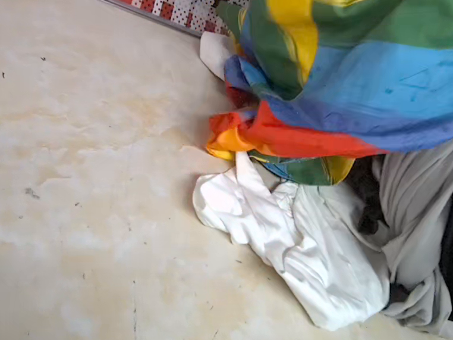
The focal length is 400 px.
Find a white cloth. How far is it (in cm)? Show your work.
Position in the image: (293, 222)
Opposite edges: (235, 168), (386, 304)
Size in pixels = sqrt((386 - 235)^2 + (304 - 168)^2) = 203 px
Physical size ≈ 20.7 cm
Distance from the camera = focal length * physical size / size in pixels = 400 * 20.7 / 203 = 40.8 cm
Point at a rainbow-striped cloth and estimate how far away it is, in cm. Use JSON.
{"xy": [384, 39], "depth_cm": 31.5}
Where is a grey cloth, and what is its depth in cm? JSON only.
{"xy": [420, 178], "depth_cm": 41.5}
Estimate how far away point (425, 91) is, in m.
0.32
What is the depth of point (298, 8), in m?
0.34
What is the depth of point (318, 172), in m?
0.43
